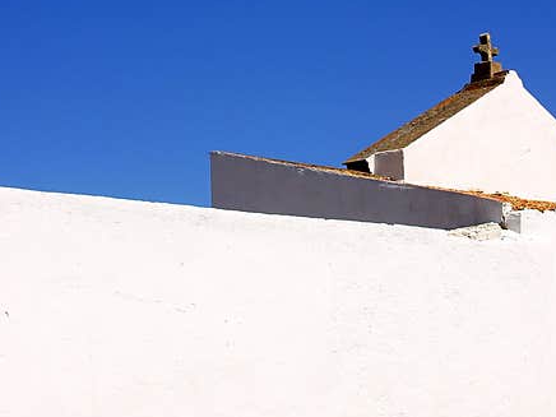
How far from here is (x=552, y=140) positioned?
18.2 meters

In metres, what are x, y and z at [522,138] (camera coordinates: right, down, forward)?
(4.01, -1.15, 17.59)

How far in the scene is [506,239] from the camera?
35.8 ft

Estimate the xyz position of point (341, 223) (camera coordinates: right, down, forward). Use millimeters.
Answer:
(533, 126, 9081)

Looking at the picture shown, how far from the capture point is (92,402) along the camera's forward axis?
7.06 meters

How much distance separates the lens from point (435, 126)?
16058 mm

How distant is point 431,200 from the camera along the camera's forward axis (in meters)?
12.1

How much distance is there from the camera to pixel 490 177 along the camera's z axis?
16.8 meters

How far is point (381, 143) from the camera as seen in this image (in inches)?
677

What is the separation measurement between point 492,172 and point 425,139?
5.54ft

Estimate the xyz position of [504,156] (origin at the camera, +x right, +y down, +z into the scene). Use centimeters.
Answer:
(363, -84, 1716)

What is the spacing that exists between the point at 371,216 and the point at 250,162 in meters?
2.40

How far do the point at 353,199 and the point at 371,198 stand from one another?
0.30m

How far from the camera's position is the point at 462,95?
60.3 feet

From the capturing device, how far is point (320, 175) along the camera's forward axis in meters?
13.5

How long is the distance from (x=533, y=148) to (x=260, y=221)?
10.3 m
